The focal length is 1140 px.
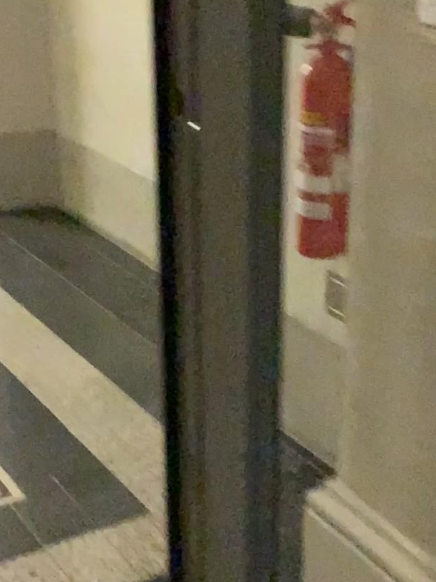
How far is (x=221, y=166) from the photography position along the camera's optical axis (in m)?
1.02

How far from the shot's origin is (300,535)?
6.47ft

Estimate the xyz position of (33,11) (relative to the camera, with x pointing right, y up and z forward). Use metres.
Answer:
(-0.67, 1.01, 4.11)

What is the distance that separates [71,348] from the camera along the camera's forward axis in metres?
3.19

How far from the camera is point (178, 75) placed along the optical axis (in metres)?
1.10

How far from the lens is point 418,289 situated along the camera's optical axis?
1.67 metres

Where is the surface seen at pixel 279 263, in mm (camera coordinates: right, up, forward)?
(52, 24, 964)

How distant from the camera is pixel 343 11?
2176mm

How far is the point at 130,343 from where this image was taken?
323 centimetres

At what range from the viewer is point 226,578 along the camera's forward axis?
3.83 ft

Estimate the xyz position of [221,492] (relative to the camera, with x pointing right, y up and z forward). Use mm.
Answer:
(3, -204, 1149)

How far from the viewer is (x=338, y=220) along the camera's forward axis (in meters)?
2.27
